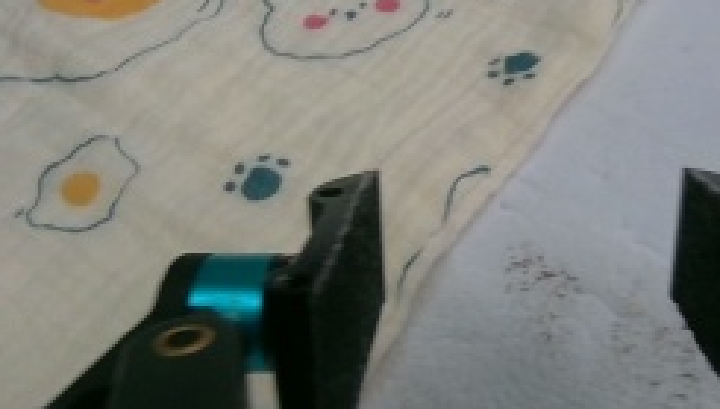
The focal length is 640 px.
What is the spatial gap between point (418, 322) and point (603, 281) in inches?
1.72

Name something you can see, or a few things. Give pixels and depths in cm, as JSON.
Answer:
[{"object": "cloth", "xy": [133, 33], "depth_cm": 21.7}]

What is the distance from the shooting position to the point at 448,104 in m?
0.180

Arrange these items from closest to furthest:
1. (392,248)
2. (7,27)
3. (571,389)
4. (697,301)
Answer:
1. (697,301)
2. (571,389)
3. (392,248)
4. (7,27)

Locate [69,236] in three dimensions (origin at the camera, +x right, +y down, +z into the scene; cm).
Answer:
(-7.1, 0.8, 17.2)

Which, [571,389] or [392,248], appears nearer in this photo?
[571,389]

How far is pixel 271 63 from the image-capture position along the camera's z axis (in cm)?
20.0

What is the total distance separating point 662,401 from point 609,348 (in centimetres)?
1.5

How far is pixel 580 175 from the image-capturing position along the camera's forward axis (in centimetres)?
15.9

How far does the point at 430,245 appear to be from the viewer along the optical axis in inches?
6.06

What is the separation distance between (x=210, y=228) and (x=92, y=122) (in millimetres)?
56

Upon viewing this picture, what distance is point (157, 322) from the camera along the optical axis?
7.5 cm

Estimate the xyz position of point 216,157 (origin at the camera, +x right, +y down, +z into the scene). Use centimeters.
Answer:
(-3.8, -1.3, 18.1)

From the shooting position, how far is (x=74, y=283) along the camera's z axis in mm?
164

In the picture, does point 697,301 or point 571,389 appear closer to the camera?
point 697,301

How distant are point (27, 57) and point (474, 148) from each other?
0.144 m

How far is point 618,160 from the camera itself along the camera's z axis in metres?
0.160

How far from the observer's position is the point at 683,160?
157 mm
